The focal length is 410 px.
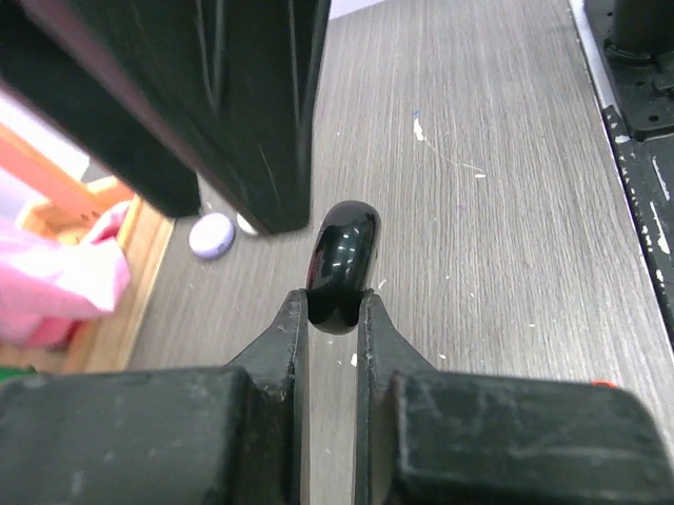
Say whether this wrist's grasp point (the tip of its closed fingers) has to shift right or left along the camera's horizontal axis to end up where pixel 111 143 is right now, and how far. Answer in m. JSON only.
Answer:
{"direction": "left", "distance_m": 0.071}

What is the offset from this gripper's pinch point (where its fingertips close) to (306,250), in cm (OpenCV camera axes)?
(-2.6, -2.0, 22.9)

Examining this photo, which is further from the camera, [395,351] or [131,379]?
[395,351]

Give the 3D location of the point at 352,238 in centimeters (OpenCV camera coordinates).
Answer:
(0.5, -0.5, 13.4)

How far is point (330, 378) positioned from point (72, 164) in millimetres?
611

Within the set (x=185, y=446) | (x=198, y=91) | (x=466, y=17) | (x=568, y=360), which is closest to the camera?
(x=185, y=446)

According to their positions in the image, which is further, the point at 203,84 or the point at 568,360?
the point at 568,360

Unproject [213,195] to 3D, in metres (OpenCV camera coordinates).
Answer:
(-0.146, -0.070, 0.485)

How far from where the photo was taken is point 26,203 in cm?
58.6

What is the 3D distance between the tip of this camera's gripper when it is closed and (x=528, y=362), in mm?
169

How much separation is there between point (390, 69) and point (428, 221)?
9.11 inches

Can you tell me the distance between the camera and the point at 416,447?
3.9cm

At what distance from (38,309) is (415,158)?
0.325m

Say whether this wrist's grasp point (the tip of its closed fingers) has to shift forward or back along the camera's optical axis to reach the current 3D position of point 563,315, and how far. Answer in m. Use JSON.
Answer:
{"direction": "forward", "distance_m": 0.112}

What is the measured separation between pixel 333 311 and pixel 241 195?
5.5 cm

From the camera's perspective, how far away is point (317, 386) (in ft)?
0.997

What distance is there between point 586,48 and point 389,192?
22.3 centimetres

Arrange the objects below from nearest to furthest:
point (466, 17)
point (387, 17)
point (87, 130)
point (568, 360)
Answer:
point (87, 130) → point (568, 360) → point (466, 17) → point (387, 17)

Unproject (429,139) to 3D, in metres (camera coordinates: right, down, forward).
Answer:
(0.087, -0.110, 0.392)

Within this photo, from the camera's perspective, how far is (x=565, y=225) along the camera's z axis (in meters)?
0.293

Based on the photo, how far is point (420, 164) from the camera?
37.9 cm

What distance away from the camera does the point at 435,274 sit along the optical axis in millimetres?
314

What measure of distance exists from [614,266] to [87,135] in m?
0.295

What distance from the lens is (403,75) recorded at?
0.462 meters

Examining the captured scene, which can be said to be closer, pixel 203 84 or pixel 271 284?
pixel 203 84

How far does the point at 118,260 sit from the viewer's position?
388 mm

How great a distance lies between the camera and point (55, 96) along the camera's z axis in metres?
0.122
